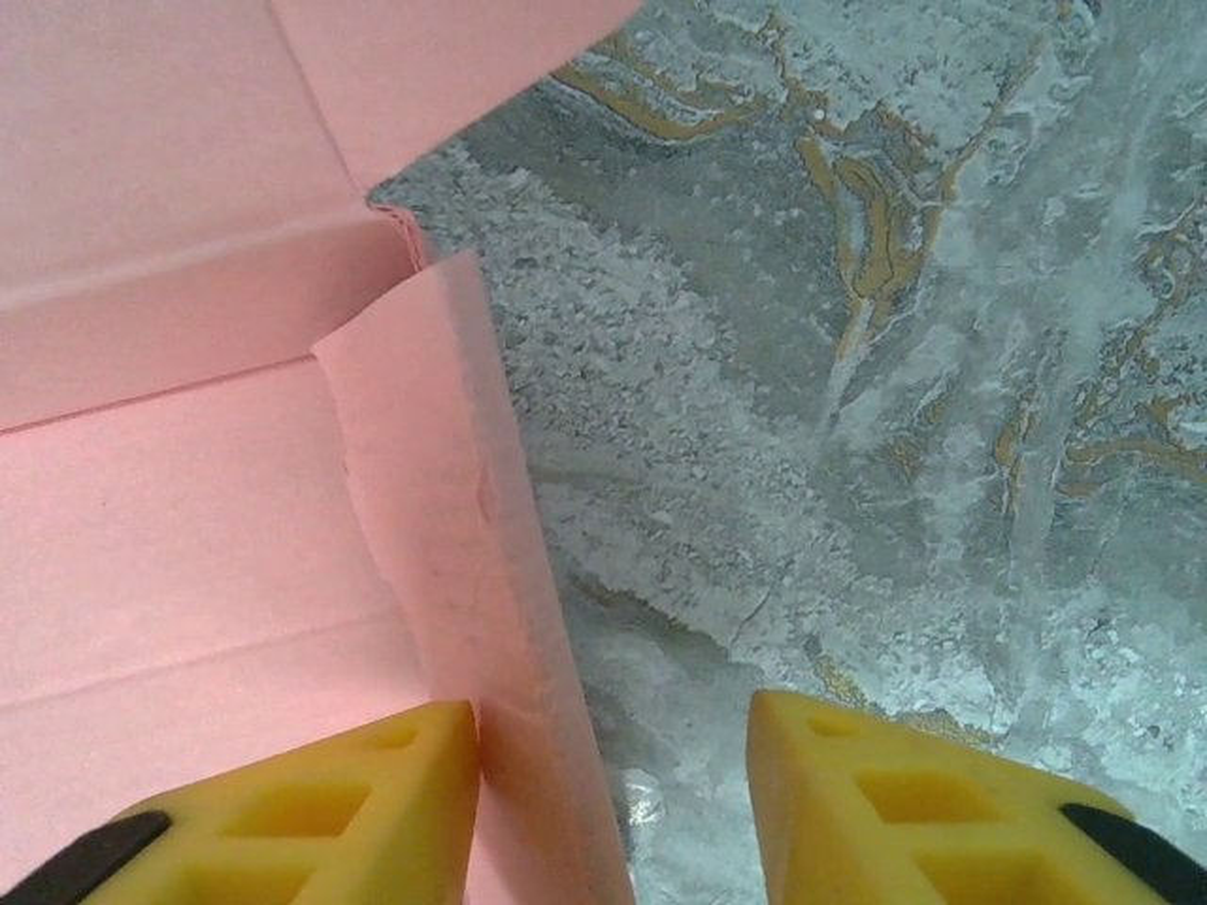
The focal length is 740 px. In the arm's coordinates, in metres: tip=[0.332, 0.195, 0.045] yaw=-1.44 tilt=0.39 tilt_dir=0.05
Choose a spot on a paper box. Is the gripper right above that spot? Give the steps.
Paper box: pixel (270, 536)
Going straight down, the gripper lands at: (614, 732)
Error right in the image ≈ -0.054 m
Error up in the image ≈ 0.022 m
Image right, in the arm's axes = (cos(yaw), sin(yaw)) = (cos(-1.44), sin(-1.44)) = (0.130, -0.991)
Image up, in the arm's axes = (-sin(yaw), cos(yaw)) = (0.991, 0.130)
Move = error right · image right + error up · image up = -0.054 · (0.130, -0.991) + 0.022 · (0.991, 0.130) = (0.015, 0.056) m
Target = tip + move = (0.332, 0.195) + (0.015, 0.056) = (0.347, 0.251) m
Distance to move = √(0.015² + 0.056²) = 0.058 m
Lined up (within 0.02 m)? 0.058 ≥ 0.02, so no
